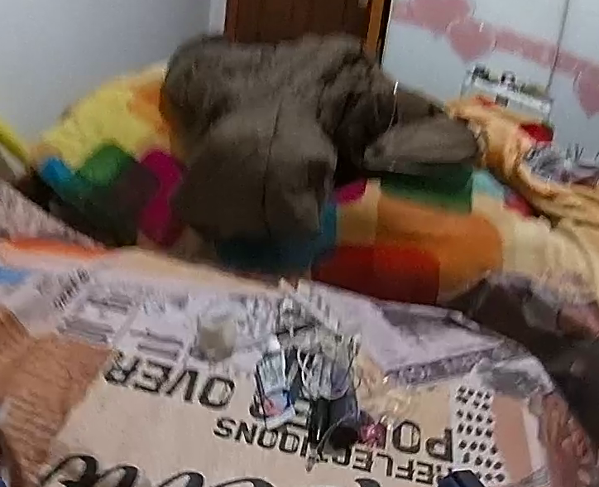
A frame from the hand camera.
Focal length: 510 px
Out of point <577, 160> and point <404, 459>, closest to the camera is point <404, 459>.
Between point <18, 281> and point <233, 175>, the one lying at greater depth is point <233, 175>.
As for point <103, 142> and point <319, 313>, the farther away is point <103, 142>.
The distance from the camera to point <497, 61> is 206.2 centimetres.
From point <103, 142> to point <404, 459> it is 71.5 centimetres.
